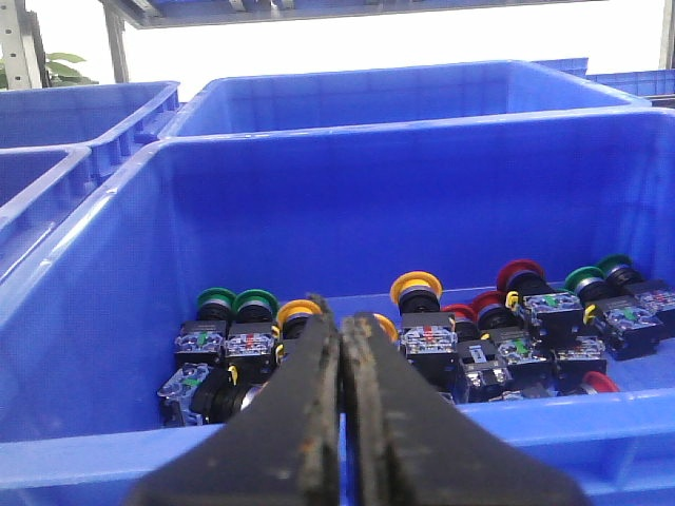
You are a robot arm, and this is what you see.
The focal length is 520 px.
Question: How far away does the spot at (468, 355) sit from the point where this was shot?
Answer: ~361 millimetres

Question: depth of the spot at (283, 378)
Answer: ~87 millimetres

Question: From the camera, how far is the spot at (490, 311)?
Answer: ~406 millimetres

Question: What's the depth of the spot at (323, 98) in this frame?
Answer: ~713 millimetres

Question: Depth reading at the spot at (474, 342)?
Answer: ~370 millimetres

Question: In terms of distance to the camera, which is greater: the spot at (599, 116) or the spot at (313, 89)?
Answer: The spot at (313, 89)

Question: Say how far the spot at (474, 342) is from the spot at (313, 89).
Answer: ~453 millimetres

